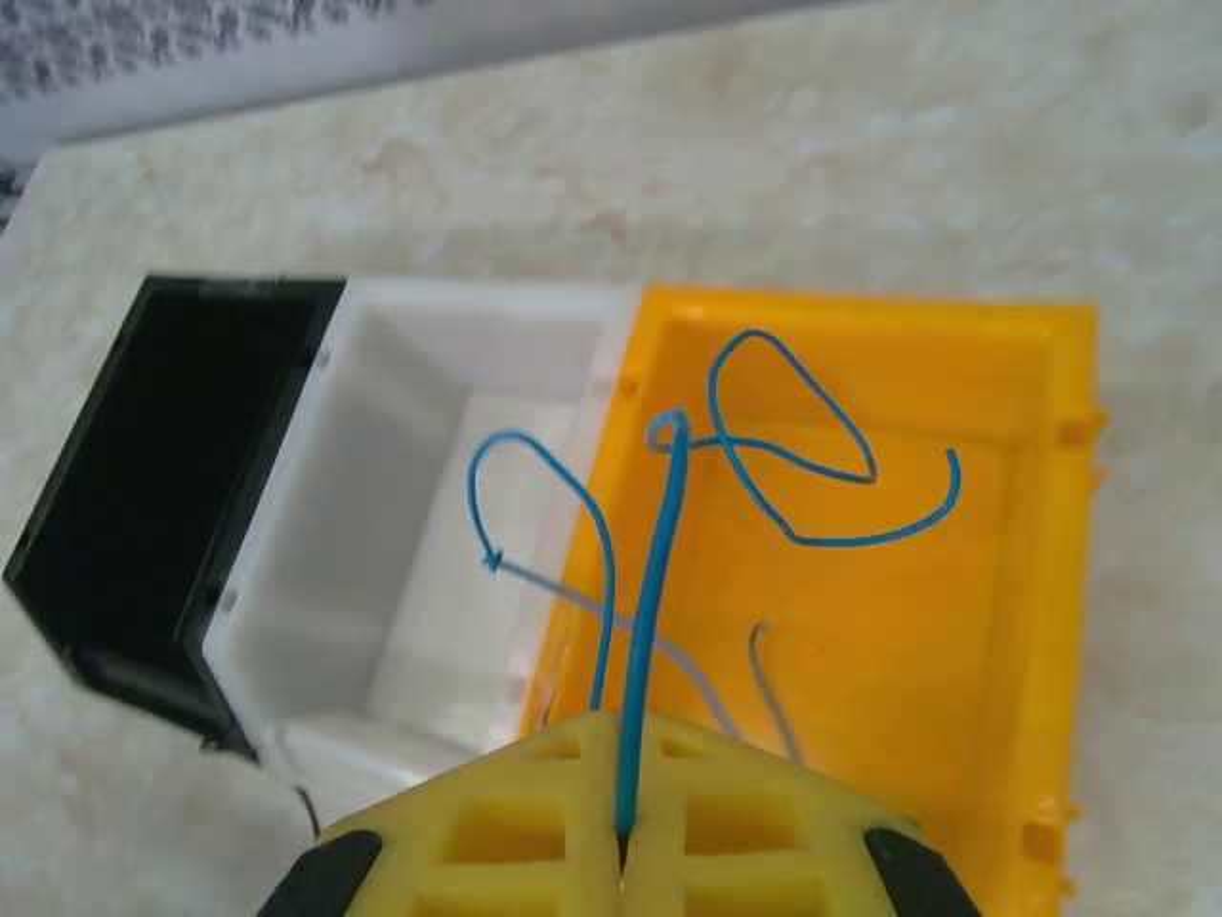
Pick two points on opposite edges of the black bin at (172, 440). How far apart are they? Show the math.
Actual size ≈ 17.8 cm
Edge pixels: (126, 702), (202, 277)
Apparent size = √((202 − 126)² + (702 − 277)²) = 432 px
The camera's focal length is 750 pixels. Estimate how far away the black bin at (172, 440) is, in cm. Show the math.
Distance from the camera = focal length × actual size ÷ apparent size = 750 × 17.8 ÷ 432 = 30.9 cm
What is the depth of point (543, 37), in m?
0.406
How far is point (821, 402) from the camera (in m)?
0.249
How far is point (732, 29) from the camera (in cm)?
36.0
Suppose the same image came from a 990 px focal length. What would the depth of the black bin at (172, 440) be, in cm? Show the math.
Distance from the camera = focal length × actual size ÷ apparent size = 990 × 17.8 ÷ 432 = 40.8 cm
